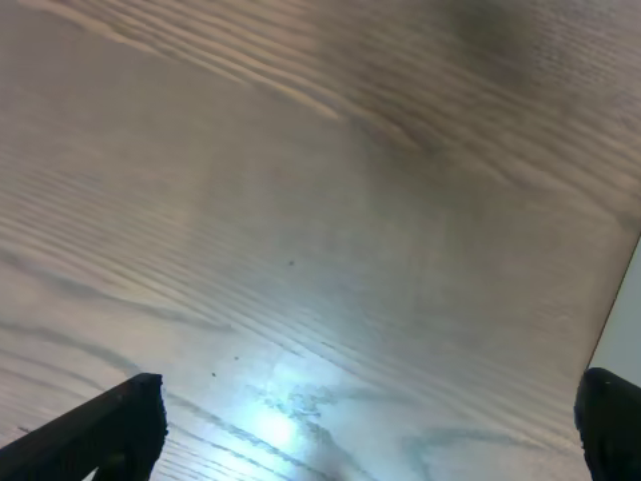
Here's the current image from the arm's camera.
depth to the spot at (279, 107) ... 13.4 inches
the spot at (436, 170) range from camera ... 12.9 inches
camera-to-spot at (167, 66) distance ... 13.7 inches
